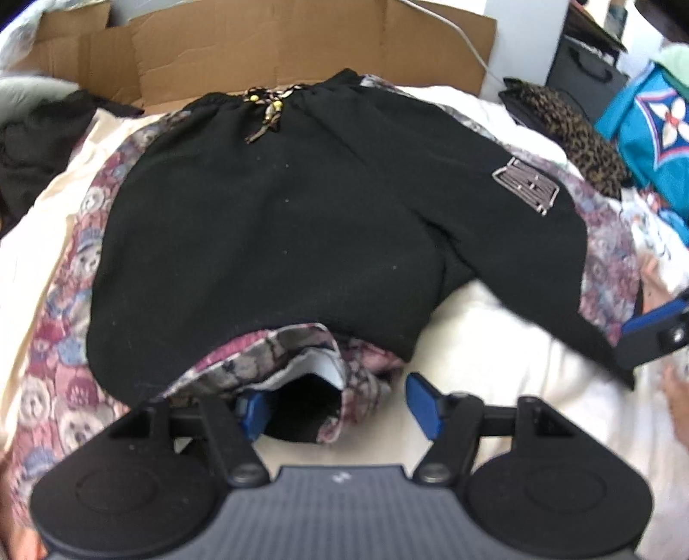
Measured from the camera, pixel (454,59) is 48.2cm away.
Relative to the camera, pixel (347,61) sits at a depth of 49.1cm.
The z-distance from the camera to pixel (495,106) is 51.9cm.
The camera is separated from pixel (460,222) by 24.3cm.
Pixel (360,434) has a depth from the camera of 15.9cm.
